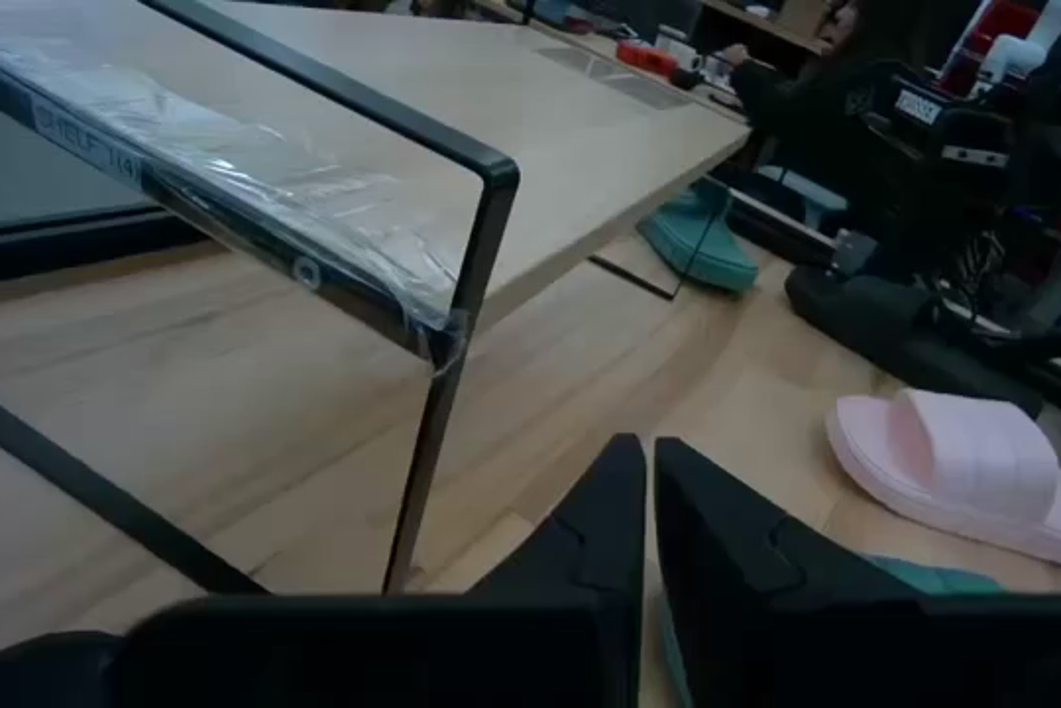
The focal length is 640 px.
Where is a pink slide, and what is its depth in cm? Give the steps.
Location: (949, 455)
Edge pixels: (992, 544), (1028, 419)
Size in the image = sqrt((1028 - 992)^2 + (544 - 419)^2) = 130 px
Physical size ≈ 8.2 cm
Distance from the camera = focal length * physical size / size in the image = 640 * 8.2 / 130 = 40.4 cm
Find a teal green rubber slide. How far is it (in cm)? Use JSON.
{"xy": [724, 266], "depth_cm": 55.1}
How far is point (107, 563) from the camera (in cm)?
21.2
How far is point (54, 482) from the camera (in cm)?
22.8
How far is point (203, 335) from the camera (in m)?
0.315
